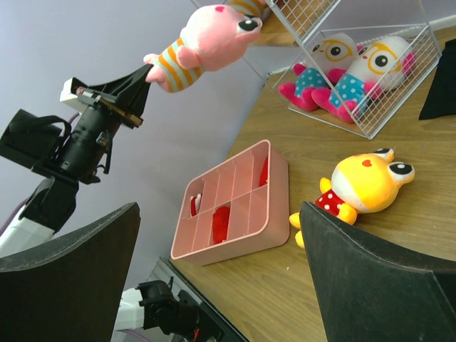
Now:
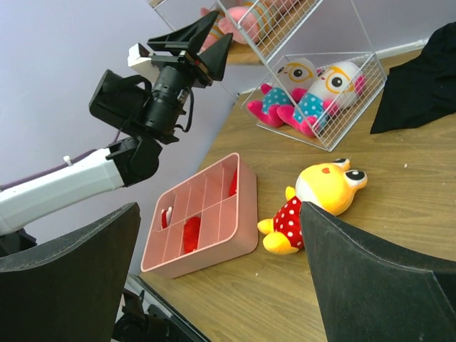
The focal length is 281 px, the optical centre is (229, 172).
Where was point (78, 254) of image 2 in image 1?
on the gripper
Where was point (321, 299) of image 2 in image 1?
on the gripper
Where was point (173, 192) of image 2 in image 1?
[202, 178]
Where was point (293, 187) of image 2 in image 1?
[329, 179]
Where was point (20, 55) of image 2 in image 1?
[49, 44]
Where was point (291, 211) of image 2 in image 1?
[327, 206]
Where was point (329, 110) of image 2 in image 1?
[371, 93]
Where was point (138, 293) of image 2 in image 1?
[168, 280]
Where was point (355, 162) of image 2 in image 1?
[400, 151]
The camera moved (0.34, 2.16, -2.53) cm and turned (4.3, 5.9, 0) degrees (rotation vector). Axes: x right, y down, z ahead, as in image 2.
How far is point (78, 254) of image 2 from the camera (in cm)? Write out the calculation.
Same point in image 1: it moves with the camera, so can't triangulate
Depth ≈ 9.0 cm
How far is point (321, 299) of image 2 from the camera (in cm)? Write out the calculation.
Same point in image 1: it moves with the camera, so can't triangulate
Depth ≈ 11.6 cm
